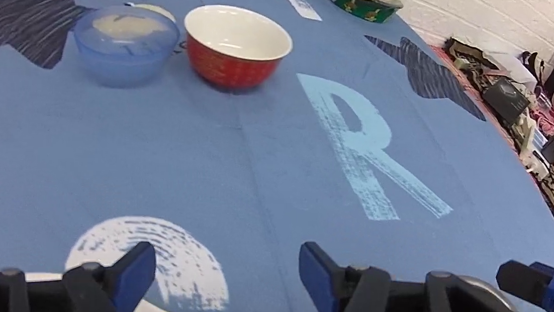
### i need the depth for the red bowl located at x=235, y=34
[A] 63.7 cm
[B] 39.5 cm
B

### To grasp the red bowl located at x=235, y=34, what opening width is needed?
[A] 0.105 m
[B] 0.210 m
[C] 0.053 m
A

